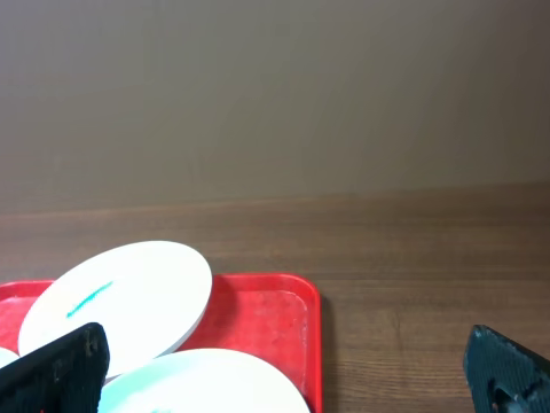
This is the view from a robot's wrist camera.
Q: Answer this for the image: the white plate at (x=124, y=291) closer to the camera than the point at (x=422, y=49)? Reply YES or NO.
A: YES
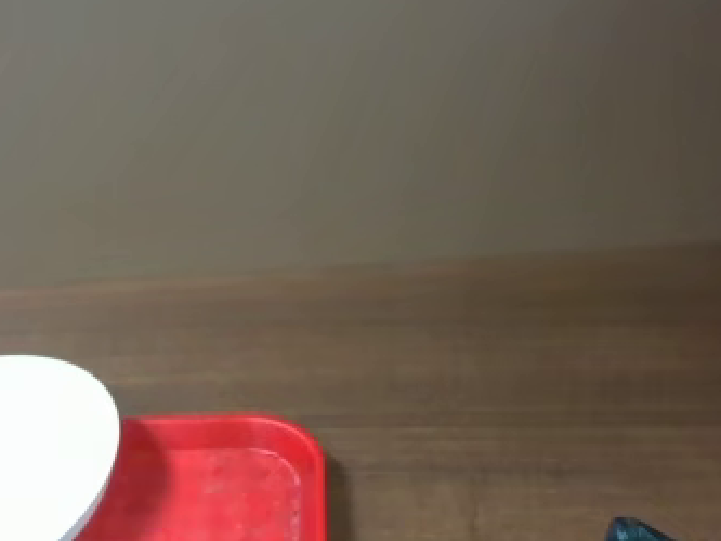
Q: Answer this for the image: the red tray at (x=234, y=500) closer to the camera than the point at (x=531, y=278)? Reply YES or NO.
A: YES
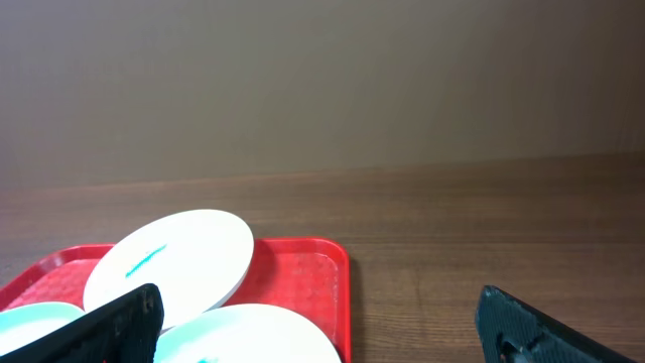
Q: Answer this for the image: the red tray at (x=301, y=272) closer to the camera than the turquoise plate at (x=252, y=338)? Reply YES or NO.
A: NO
